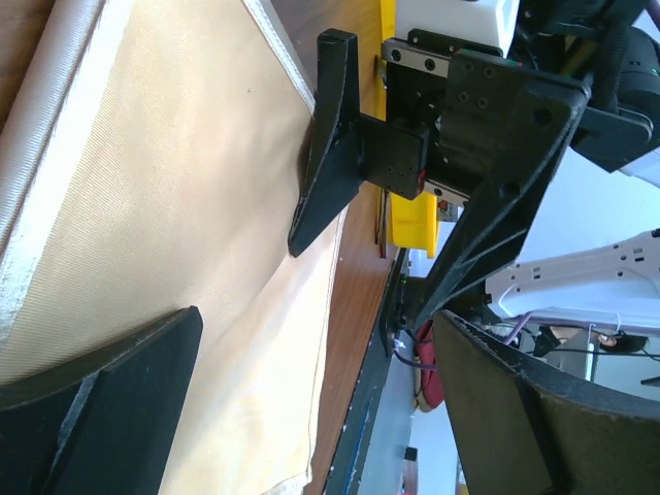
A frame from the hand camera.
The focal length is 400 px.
Operator: What's the range from the camera to point (500, 345), in centimeters?
Robot: 10.5
Operator: Work out whether point (393, 147) or point (278, 43) is the more distant one.
Robot: point (393, 147)
Operator: Quick check: how far is point (641, 97) from point (520, 475), in centimeters?
Robot: 24.9
Operator: Compared with point (96, 144), is point (641, 97) closer to the camera?
Robot: no
Operator: Say the depth of point (520, 475). I need it in centimeters.
Robot: 7.9
